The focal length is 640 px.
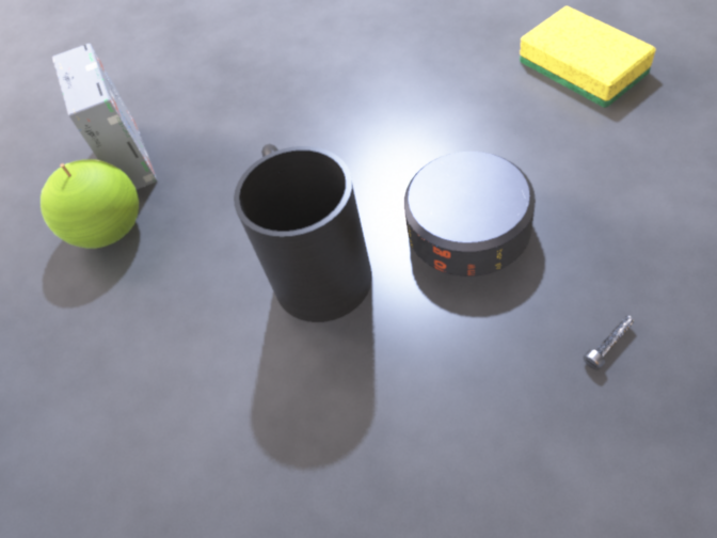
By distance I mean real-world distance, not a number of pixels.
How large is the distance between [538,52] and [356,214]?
24.2cm

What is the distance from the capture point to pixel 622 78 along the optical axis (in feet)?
1.540

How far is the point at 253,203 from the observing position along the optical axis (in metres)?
0.381

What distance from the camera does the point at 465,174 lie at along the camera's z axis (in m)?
0.418

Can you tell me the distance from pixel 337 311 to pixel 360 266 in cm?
3.4

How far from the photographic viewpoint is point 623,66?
47.1 centimetres

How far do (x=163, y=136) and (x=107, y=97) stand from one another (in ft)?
0.312

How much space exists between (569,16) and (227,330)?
368 mm

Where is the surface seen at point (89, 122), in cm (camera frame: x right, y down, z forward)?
(-18.3, -10.0, 44.5)

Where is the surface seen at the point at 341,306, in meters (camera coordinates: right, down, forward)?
(-0.010, 0.024, 0.402)

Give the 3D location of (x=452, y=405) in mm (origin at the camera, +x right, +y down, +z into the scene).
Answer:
(54, 78, 365)

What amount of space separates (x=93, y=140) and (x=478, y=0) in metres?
0.358

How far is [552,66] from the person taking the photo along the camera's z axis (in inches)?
19.65

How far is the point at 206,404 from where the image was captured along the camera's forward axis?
1.277 ft

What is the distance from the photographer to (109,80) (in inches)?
19.46

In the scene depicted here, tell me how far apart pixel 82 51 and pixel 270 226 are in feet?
0.680

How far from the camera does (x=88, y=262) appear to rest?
1.535ft

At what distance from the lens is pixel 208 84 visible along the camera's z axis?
1.857 feet
